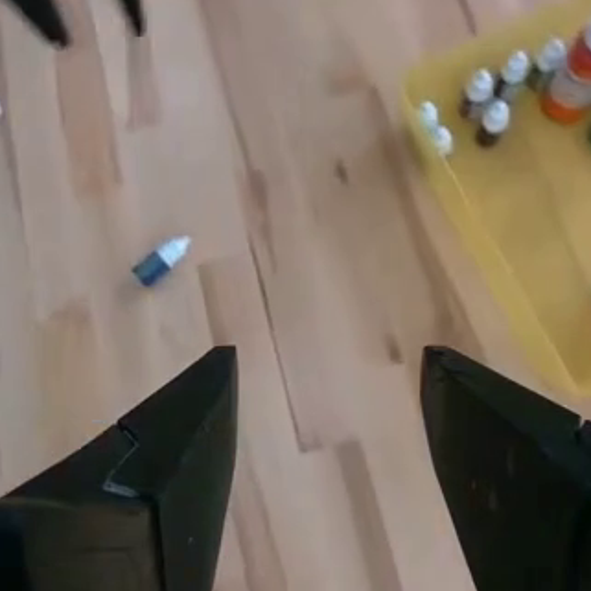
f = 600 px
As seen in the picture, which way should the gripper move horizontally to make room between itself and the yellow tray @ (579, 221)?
left
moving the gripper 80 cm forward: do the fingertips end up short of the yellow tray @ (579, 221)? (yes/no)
no
